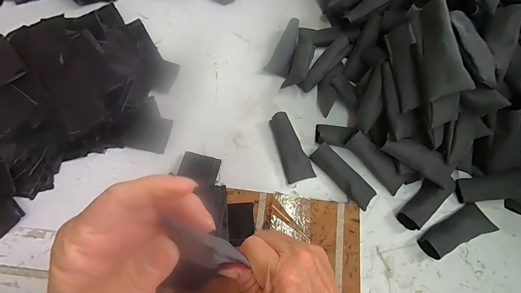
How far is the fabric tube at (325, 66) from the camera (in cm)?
43.5
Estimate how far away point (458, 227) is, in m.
0.345
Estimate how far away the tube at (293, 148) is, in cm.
39.9
